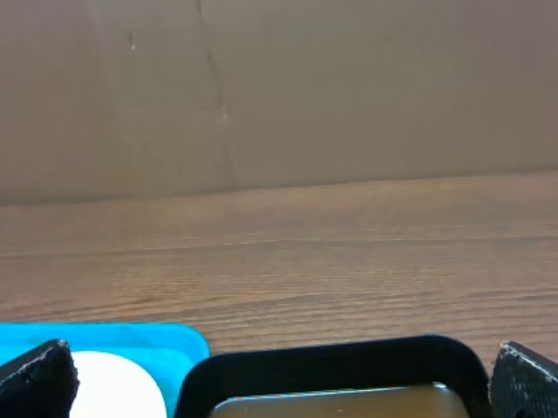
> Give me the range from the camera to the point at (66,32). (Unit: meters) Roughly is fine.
0.58 meters
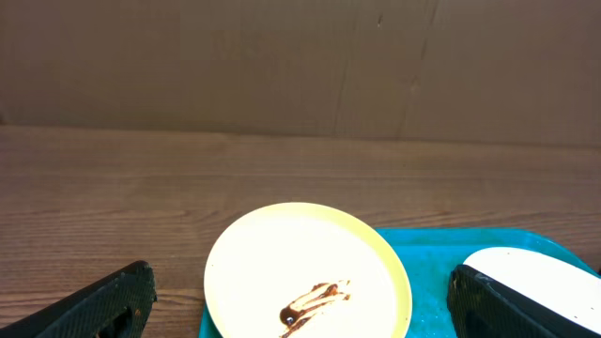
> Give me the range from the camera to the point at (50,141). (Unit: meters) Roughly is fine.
0.51 meters
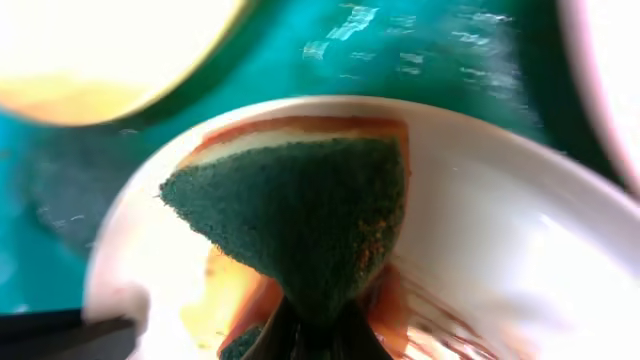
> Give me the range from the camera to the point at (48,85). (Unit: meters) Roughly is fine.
0.12 meters
